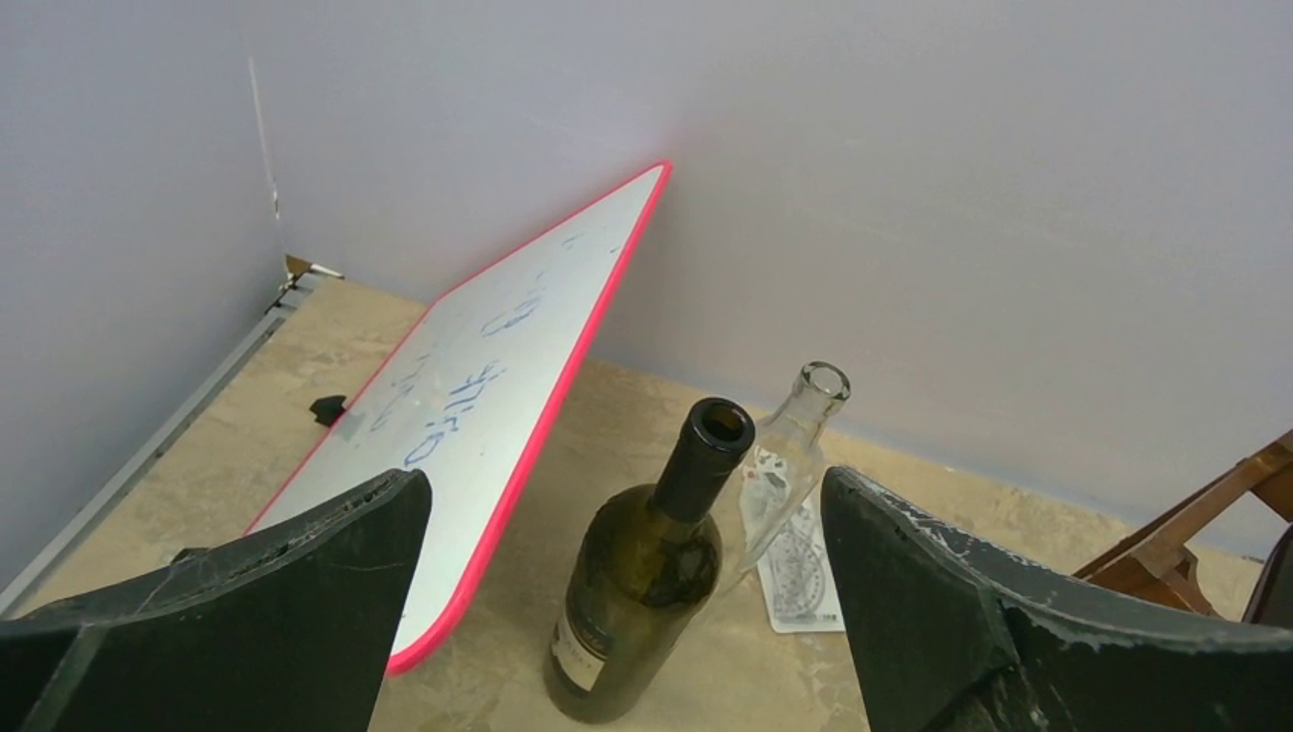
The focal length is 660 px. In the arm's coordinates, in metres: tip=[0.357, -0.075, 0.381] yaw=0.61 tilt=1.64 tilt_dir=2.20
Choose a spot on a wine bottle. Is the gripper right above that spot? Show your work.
Wine bottle: at (644, 578)
Spot straight below the gripper: below the image
Error right in the image ~ 0.047 m
Error up in the image ~ 0.074 m
Image right, in the arm's axes = (cos(yaw), sin(yaw)) = (cos(0.61), sin(0.61)) = (0.820, 0.573)
Image up, in the arm's axes = (-sin(yaw), cos(yaw)) = (-0.573, 0.820)
Move = error right * image right + error up * image up = 0.047 * (0.820, 0.573) + 0.074 * (-0.573, 0.820) = (-0.004, 0.088) m
Target = tip + move = (0.357, -0.075) + (-0.004, 0.088) = (0.353, 0.013) m
Distance to move = sqrt((-0.004)**2 + 0.088**2) = 0.088 m
Lined up (within 0.02 m)? 0.088 >= 0.02, so no
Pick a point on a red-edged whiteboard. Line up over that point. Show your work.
Red-edged whiteboard: at (455, 407)
Spot straight below the gripper: below the image
Error right in the image ~ -0.064 m
Error up in the image ~ 0.168 m
Image right, in the arm's axes = (cos(yaw), sin(yaw)) = (cos(0.61), sin(0.61)) = (0.820, 0.573)
Image up, in the arm's axes = (-sin(yaw), cos(yaw)) = (-0.573, 0.820)
Move = error right * image right + error up * image up = -0.064 * (0.820, 0.573) + 0.168 * (-0.573, 0.820) = (-0.149, 0.101) m
Target = tip + move = (0.357, -0.075) + (-0.149, 0.101) = (0.208, 0.026) m
Distance to move = sqrt((-0.149)**2 + 0.101**2) = 0.180 m
Already lined up (within 0.02 m)? 0.180 >= 0.02, so no
